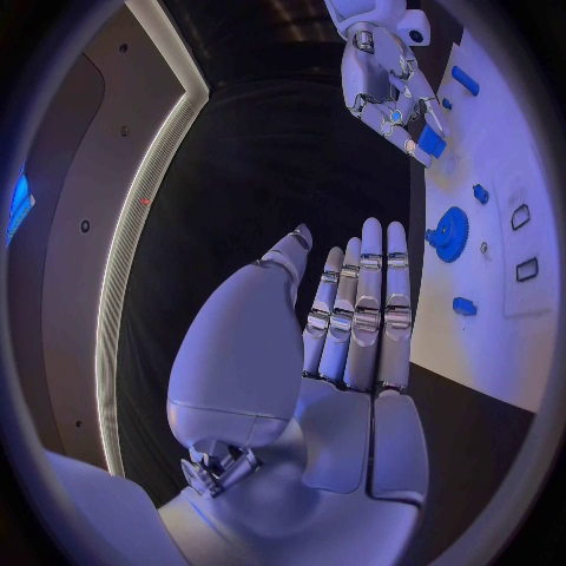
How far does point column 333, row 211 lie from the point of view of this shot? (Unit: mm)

573

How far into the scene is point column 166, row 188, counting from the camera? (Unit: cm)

94.8

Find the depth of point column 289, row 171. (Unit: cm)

65.1

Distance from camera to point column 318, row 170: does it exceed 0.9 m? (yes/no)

No

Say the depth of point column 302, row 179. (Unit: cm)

62.7

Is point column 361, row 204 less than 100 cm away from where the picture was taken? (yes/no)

Yes

